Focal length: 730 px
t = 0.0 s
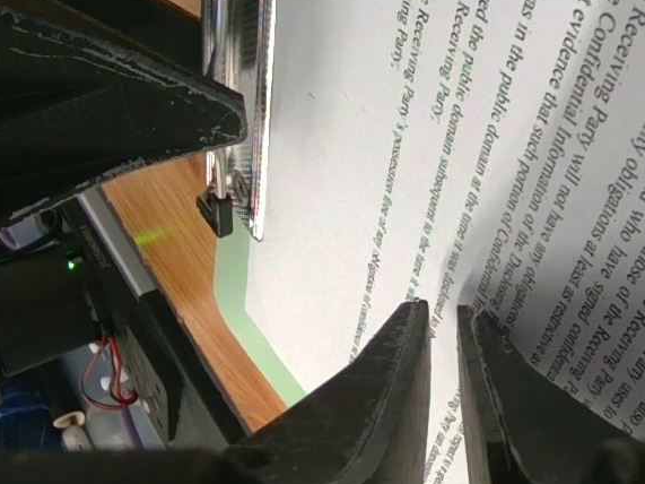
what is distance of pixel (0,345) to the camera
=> Approximately 0.416 m.
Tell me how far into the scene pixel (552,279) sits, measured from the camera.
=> Approximately 0.122 m.
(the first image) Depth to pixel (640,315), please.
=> Approximately 0.108 m.
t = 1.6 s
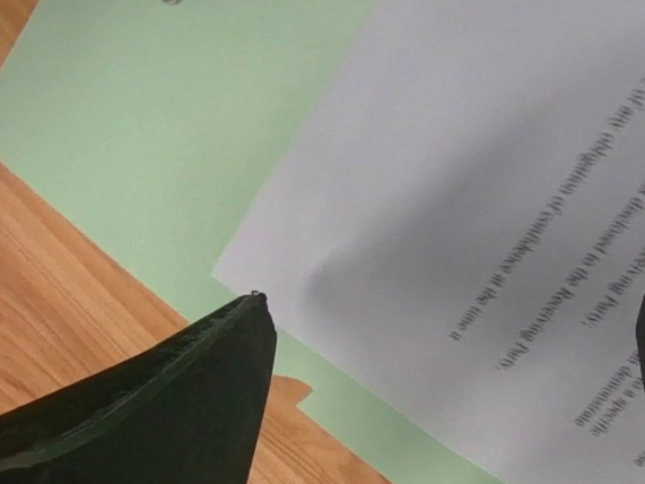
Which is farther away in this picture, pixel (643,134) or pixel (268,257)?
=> Pixel (268,257).
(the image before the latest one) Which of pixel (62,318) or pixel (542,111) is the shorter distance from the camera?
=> Pixel (542,111).
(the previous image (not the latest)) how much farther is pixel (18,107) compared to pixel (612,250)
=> Approximately 0.053 m.
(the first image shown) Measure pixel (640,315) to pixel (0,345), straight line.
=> Approximately 0.378 m.
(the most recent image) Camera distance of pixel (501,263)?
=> Approximately 0.166 m.
